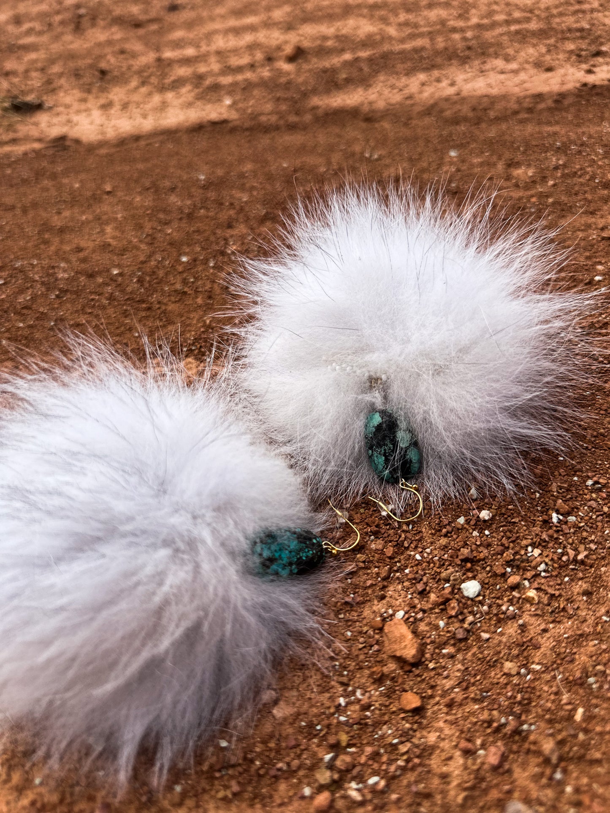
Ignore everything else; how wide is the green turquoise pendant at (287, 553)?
approx. 0.5 inches
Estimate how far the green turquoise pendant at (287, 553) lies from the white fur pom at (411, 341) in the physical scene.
approx. 2.8 inches
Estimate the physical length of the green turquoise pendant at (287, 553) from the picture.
approx. 0.7 inches
